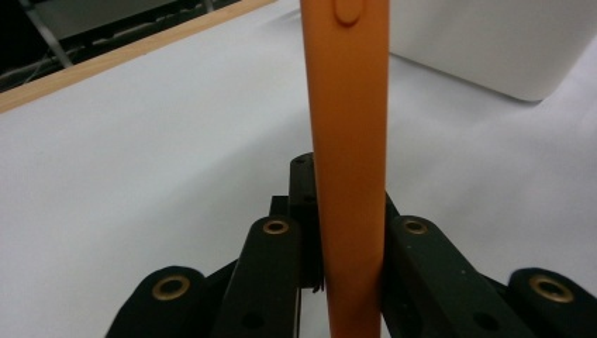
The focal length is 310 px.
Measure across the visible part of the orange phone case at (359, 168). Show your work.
Real size ≈ 1.4 cm
Edges: (316, 168), (385, 168)
Apparent size = 385 - 316 = 69 px
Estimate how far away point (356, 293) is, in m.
0.07
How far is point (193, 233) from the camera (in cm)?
19.2
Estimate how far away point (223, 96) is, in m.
0.29
